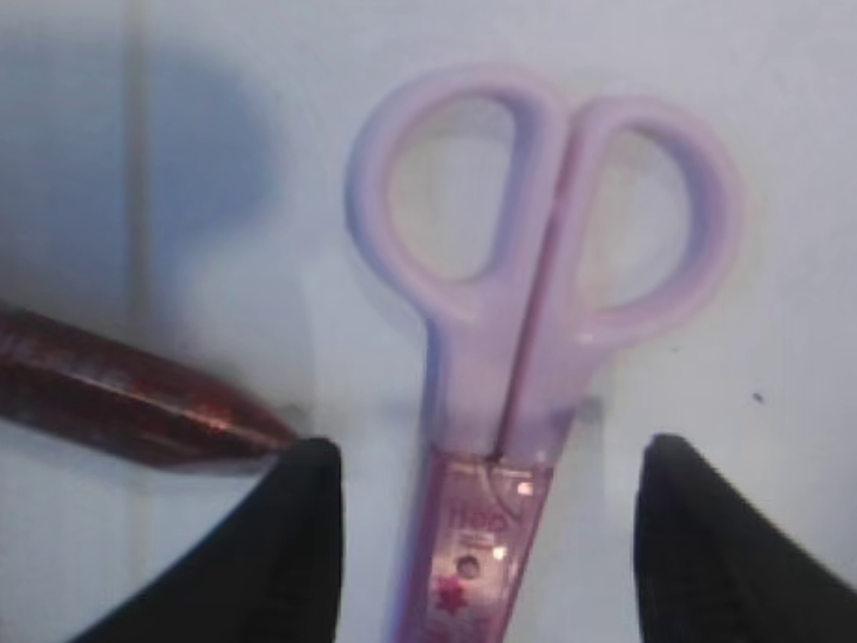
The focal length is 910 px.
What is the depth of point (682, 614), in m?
0.098
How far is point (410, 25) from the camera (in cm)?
12.0
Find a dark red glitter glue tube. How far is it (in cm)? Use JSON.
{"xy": [64, 383], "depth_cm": 11.6}
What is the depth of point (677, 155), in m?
0.128
